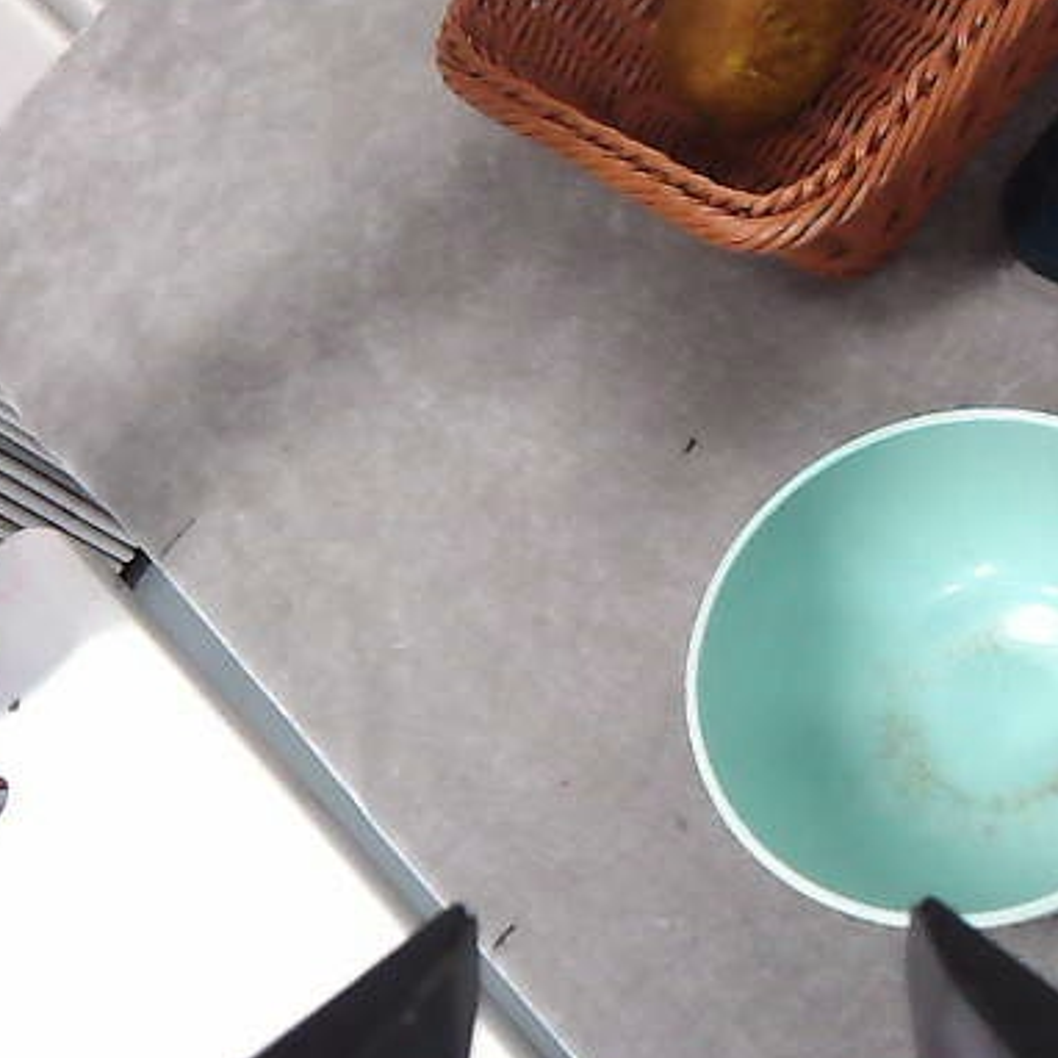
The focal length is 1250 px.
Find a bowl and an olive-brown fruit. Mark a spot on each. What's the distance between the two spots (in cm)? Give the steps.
Bowl: at (970, 666), depth: about 32.2 cm
Olive-brown fruit: at (754, 42), depth: about 38.0 cm
Gap across the image: about 19.5 cm
Depth gap = 38.0 - 32.2 = 5.8 cm
Distance = sqrt(gap across the image^2 + depth gap^2) = sqrt(19.5^2 + 5.8^2) = 20.3 cm
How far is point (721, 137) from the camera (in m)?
0.42
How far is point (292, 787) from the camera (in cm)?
40.0
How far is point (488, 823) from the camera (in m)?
0.36
